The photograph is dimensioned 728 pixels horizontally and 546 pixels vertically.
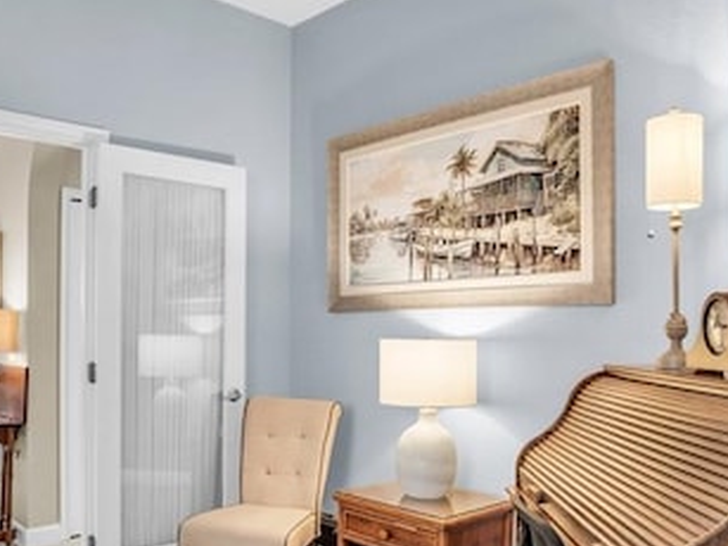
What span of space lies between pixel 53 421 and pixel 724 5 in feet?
12.5

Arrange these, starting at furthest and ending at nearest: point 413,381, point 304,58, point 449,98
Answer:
point 304,58
point 449,98
point 413,381

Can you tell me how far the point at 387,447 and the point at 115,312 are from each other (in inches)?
55.5

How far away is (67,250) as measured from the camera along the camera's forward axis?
13.7 feet

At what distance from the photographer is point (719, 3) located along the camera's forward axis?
2235mm

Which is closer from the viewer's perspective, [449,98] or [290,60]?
[449,98]

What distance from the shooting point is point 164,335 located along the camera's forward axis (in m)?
3.35

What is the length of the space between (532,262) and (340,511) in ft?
4.14

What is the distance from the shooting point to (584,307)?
2670 mm

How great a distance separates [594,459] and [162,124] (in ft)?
8.48

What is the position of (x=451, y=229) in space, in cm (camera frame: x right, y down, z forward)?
(37, -18, 315)

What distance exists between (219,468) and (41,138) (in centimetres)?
177

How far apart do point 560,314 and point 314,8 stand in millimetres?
2119

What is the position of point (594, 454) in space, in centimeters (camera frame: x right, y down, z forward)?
(60, 48, 186)

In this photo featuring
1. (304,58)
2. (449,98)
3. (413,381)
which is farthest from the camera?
(304,58)

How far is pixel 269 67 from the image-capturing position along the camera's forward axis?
12.9 feet

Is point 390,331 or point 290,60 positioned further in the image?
point 290,60

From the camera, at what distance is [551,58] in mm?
2857

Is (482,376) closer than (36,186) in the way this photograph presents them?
Yes

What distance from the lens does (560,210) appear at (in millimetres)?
2775

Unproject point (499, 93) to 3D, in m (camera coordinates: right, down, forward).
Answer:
(0.54, -0.71, 2.97)

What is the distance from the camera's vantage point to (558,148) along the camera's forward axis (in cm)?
279

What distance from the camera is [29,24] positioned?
10.1ft
